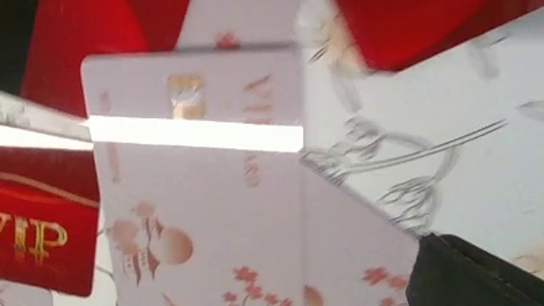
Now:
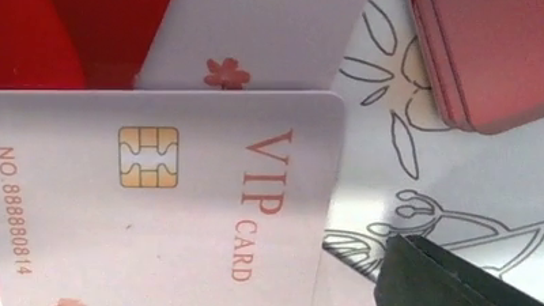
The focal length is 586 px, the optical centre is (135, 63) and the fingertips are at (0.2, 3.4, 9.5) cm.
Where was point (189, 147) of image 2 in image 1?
[210, 88]
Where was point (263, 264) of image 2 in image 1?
[264, 173]
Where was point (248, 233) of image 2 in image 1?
[252, 149]
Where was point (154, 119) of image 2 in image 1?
[187, 70]
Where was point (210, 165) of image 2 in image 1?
[223, 100]
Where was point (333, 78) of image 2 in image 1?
[290, 40]
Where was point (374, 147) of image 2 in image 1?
[324, 88]
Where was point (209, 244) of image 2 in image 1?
[229, 158]
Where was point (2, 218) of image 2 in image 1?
[102, 142]
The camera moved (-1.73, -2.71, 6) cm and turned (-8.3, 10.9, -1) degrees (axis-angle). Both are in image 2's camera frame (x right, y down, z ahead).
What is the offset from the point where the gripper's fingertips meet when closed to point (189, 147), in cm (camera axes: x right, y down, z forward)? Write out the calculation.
Same point in image 1: (210, 88)
Lens distortion: small
Corrected for the turn = (210, 88) rotated by (8.3, -10.9, 1) degrees = (98, 3)
Disparity in y = 3 - 147 = -144 px
Pixels from centre = 3 - 63 = -60 px
Depth = (focal length * move down - pixels from centre * move ahead) / disparity = (586 * (-2.71) - (-60) * 6) / (-144) = (-1588.06 - (-360)) / (-144) = -1228.06 / (-144) = 8.5 cm
Right of the camera = (x - centre x) * depth / focal length = (189 - 135) * 8.5 / 586 = 0.8 cm
Down from the camera = (y - centre y) * depth / focal length = (147 - 63) * 8.5 / 586 = 1.2 cm
From the fingertips = (right, down, depth) - fingertips = (0.8, 1.2, 8.5) - (0.2, 3.4, 9.5) = (0.6, -2.2, -1.0) cm
Between the fingers? no
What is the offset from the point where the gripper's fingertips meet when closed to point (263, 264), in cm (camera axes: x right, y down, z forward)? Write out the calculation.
Same point in image 1: (264, 173)
Lens distortion: small
Corrected for the turn = (264, 173) rotated by (8.3, -10.9, 1) degrees = (148, 86)
Disparity in y = 86 - 264 = -178 px
Pixels from centre = 86 - 63 = 23 px
Depth = (focal length * move down - pixels from centre * move ahead) / disparity = (586 * (-2.71) - 23 * 6) / (-178) = (-1588.06 - 138) / (-178) = -1726.06 / (-178) = 9.7 cm
Right of the camera = (x - centre x) * depth / focal length = (263 - 135) * 9.7 / 586 = 2.1 cm
Down from the camera = (y - centre y) * depth / focal length = (264 - 63) * 9.7 / 586 = 3.3 cm
From the fingertips = (right, down, depth) - fingertips = (2.1, 3.3, 9.7) - (0.2, 3.4, 9.5) = (1.9, -0.1, 0.2) cm
Between the fingers? yes
